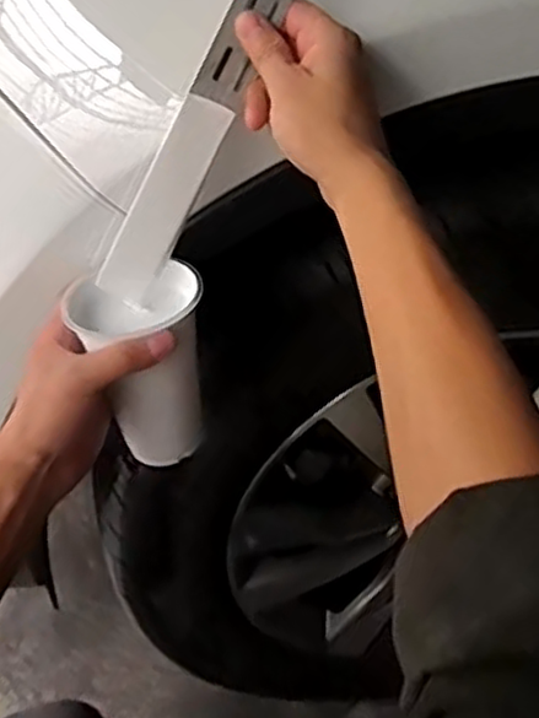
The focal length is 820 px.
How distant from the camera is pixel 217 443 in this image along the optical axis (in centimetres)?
72.6

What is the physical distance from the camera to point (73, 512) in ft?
4.298

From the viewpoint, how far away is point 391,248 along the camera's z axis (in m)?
0.411

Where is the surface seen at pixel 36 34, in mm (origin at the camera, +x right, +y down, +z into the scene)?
(-160, -223, 539)

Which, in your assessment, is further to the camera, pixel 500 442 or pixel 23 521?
pixel 23 521

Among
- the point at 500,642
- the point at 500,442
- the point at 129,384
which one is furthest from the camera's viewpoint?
the point at 129,384

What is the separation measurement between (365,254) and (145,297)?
176 millimetres

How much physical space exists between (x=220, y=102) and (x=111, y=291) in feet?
0.466

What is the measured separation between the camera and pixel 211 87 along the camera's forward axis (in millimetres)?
472

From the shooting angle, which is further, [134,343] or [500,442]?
[134,343]

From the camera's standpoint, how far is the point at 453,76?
527 mm

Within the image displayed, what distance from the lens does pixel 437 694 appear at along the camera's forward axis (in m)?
0.311

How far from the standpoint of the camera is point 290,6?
0.452 meters

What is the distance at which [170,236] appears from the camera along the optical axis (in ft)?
1.682

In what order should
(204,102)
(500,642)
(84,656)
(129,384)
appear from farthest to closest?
1. (84,656)
2. (129,384)
3. (204,102)
4. (500,642)

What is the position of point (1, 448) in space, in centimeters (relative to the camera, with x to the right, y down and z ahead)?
(-15.5, 5.0, 48.2)

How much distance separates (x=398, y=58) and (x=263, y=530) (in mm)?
504

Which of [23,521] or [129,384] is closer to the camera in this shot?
[23,521]

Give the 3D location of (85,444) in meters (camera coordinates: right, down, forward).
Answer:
(-0.113, 0.051, 0.510)

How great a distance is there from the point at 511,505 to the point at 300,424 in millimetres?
423

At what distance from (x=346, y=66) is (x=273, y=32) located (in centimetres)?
5.0

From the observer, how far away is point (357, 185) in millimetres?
417

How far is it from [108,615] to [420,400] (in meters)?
0.913
